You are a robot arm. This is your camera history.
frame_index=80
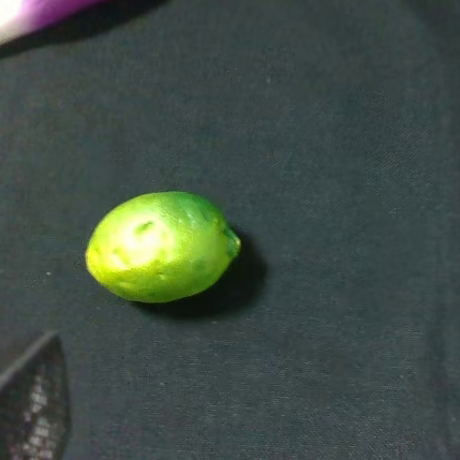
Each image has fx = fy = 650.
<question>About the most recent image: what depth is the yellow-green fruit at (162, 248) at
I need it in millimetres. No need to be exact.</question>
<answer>About 359 millimeters.</answer>
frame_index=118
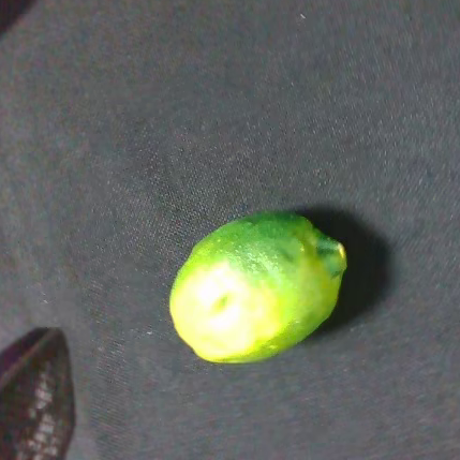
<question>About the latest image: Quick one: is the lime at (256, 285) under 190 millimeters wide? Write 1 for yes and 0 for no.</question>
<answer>1</answer>
